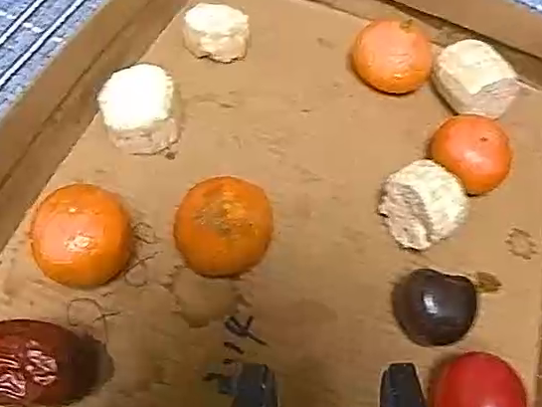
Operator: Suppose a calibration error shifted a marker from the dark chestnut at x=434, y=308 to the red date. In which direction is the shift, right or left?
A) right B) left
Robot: B)
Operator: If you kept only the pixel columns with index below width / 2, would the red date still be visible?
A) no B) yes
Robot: B)
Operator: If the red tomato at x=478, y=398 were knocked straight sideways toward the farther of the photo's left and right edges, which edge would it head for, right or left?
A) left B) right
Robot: A)
